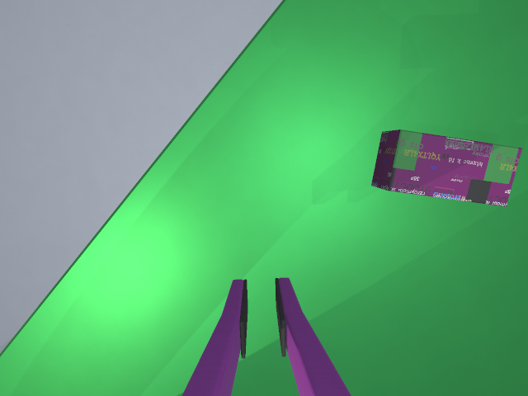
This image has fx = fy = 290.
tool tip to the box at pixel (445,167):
14.3cm.
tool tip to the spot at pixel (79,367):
18.6cm.
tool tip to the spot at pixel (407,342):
16.9cm.
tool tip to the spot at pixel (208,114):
12.5cm.
